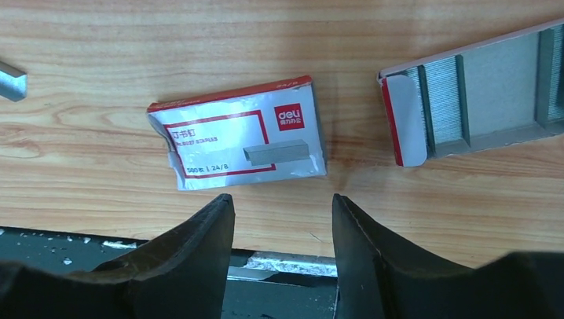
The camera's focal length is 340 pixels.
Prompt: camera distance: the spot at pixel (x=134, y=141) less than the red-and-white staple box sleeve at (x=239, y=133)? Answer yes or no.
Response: no

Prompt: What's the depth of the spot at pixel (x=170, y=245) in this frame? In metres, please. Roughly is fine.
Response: 0.09

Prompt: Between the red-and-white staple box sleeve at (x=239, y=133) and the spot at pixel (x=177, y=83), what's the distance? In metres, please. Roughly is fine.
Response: 0.03

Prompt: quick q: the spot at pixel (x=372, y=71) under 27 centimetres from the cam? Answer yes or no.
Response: yes

